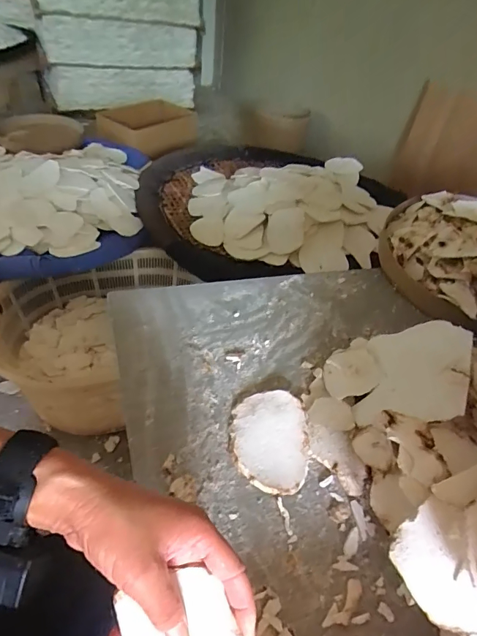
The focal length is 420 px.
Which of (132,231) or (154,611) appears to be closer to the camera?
(154,611)

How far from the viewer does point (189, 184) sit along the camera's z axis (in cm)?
140.0

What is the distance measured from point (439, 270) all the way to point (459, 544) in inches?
16.79

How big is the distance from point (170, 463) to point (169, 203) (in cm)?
102.6

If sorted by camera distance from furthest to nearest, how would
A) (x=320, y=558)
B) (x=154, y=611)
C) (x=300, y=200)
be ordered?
(x=300, y=200) → (x=320, y=558) → (x=154, y=611)

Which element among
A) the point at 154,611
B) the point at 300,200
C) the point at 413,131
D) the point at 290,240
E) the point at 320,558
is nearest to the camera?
the point at 154,611

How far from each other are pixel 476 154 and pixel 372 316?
46.18 inches

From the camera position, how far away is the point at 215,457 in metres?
0.428

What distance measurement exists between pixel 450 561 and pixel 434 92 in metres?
1.600

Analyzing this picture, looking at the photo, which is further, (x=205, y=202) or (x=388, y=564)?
(x=205, y=202)

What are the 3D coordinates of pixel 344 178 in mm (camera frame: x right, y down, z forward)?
(385, -507, 1525)

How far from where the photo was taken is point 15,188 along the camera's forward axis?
110.3 centimetres

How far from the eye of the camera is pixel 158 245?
1.145 metres

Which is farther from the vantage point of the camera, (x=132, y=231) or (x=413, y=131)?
(x=413, y=131)

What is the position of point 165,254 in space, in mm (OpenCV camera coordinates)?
(-201, -175, 1164)

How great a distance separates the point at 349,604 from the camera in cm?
34.6

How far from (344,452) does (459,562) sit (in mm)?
152

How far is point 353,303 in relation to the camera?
0.635 meters

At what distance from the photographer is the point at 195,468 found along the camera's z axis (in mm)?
417

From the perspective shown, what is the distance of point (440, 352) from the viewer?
0.464 meters

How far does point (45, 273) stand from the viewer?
3.595 ft

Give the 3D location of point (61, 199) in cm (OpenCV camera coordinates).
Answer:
(-47.1, -31.5, 112.3)

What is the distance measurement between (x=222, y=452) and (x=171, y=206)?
1.000 metres
